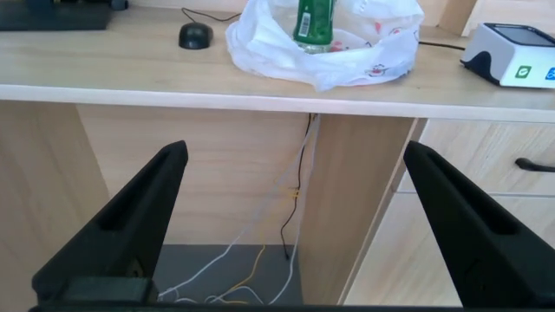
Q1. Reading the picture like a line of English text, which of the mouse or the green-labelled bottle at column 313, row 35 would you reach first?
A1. the mouse

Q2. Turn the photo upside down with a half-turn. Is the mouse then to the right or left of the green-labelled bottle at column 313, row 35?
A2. right

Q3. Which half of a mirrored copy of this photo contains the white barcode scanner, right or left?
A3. left

